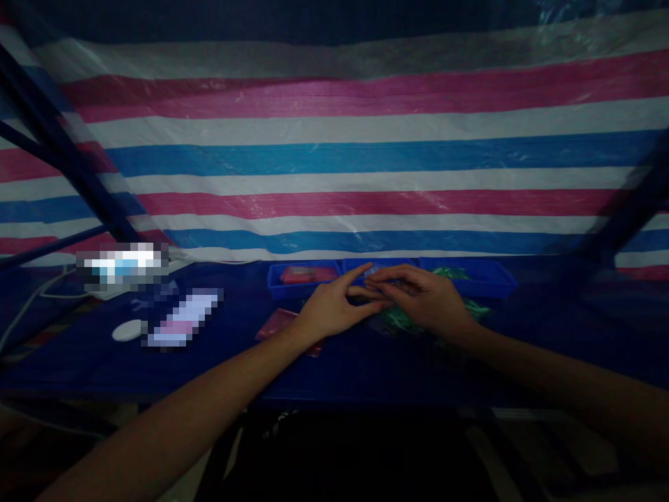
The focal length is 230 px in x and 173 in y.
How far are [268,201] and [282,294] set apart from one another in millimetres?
288

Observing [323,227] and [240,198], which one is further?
[323,227]

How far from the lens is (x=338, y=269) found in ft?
1.549

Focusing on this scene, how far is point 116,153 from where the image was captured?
0.442m

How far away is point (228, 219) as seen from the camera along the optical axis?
548 mm

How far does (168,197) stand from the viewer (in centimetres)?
52.0

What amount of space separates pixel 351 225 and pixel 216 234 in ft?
1.227

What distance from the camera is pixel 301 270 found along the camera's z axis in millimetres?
469

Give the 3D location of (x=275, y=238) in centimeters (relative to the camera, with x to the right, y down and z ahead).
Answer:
(-15.7, -4.2, 58.2)

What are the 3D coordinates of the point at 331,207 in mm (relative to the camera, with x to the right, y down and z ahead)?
(-10, -140, 556)

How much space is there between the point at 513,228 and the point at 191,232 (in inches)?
32.65

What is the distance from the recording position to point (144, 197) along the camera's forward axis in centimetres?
53.1

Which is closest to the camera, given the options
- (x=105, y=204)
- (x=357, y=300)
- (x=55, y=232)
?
(x=357, y=300)

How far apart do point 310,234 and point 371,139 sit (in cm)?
30.1

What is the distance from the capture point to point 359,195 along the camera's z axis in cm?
54.6

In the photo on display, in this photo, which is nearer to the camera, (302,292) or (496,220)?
(302,292)

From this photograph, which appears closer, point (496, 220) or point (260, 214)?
point (260, 214)

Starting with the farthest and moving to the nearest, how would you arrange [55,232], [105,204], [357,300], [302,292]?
[55,232] > [105,204] > [302,292] > [357,300]

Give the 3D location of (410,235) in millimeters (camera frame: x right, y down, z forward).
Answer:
(194, -55, 619)

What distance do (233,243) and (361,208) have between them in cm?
36.4

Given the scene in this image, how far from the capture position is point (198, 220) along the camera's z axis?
566 mm

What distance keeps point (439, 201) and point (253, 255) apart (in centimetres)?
51.3

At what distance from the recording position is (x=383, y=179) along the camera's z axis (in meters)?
0.540
